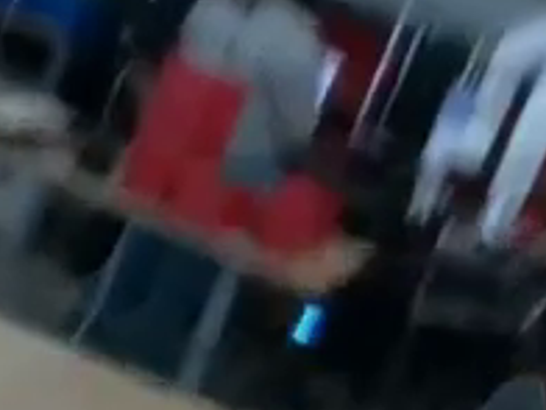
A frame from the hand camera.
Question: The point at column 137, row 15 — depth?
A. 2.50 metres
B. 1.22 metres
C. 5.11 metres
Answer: C.

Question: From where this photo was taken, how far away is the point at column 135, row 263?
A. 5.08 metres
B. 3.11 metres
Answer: B.

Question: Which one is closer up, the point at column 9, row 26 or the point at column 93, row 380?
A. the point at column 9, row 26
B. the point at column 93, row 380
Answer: B.

